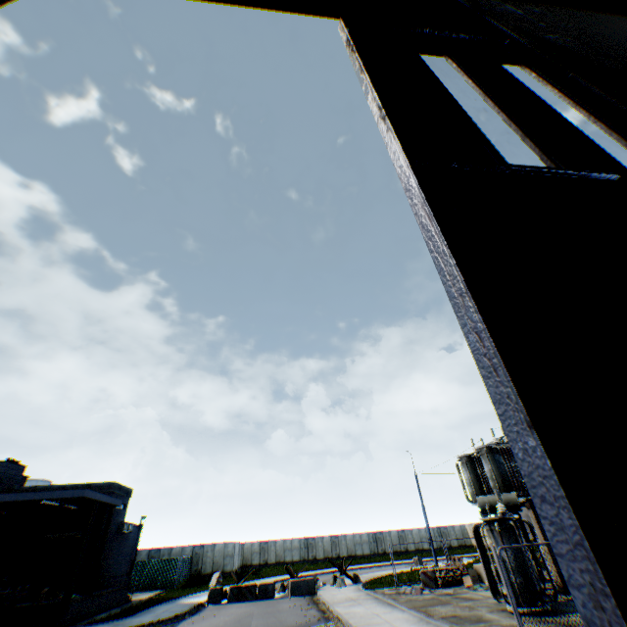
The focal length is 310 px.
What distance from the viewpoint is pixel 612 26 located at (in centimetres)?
564

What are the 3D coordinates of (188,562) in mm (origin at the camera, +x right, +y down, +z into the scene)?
(-14020, 27985, 35188)

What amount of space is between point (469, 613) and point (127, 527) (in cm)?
2386

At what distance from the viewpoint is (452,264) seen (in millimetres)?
2266

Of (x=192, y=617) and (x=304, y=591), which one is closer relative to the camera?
(x=192, y=617)

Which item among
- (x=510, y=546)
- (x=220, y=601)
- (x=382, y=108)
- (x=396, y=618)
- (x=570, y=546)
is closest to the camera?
(x=570, y=546)

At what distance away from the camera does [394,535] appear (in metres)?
50.4

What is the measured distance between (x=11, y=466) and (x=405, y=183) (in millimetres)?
33433

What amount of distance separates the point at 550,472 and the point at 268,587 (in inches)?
1057

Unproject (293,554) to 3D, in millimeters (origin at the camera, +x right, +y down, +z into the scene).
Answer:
(-3049, 36513, 47594)

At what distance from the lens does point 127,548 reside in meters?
24.9

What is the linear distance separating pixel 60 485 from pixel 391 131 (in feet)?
98.5

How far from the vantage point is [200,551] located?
37.0 metres

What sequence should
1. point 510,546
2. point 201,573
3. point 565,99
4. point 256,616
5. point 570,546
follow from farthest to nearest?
point 201,573 → point 256,616 → point 510,546 → point 565,99 → point 570,546

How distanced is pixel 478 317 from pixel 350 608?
1848 centimetres

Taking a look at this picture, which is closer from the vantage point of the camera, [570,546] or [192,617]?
[570,546]

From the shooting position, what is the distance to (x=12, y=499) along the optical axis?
56.3 feet

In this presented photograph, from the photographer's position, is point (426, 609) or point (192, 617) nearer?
point (426, 609)

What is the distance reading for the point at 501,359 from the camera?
1.77 m

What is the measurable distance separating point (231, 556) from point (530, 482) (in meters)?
46.3

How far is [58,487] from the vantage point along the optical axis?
22062mm

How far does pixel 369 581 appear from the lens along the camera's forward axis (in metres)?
23.6

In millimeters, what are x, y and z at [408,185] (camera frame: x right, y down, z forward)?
(911, -1232, 3021)
